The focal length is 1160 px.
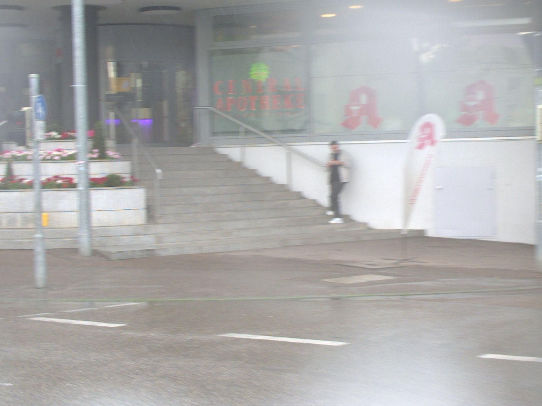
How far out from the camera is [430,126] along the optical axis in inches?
809

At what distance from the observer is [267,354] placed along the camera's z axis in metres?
11.0

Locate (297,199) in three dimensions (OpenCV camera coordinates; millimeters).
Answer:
(580, -81, 25003)

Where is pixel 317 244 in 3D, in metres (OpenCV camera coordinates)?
(0.93, 0.81, 22.96)

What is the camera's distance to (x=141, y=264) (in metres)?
20.4

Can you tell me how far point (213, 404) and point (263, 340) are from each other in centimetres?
365

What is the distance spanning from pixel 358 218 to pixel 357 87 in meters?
2.81

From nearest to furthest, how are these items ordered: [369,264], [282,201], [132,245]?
1. [369,264]
2. [132,245]
3. [282,201]

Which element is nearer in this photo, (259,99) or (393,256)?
(393,256)

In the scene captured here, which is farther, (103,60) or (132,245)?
(103,60)

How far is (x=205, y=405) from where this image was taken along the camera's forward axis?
27.2 feet

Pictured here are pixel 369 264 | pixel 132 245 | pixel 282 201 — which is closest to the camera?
pixel 369 264

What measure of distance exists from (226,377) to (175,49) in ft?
65.6

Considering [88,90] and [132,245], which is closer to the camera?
[132,245]

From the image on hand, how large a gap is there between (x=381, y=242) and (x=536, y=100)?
14.2 ft

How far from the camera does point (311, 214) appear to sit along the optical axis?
24.5 m

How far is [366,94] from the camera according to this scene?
983 inches

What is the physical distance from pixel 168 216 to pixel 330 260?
3.79m

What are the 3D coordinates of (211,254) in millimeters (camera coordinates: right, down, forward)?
(-1106, 960, 21720)

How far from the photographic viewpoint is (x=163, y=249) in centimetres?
2135

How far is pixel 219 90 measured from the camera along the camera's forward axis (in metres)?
26.3

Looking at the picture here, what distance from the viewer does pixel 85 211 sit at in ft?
73.3

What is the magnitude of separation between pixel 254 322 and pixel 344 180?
11.1m
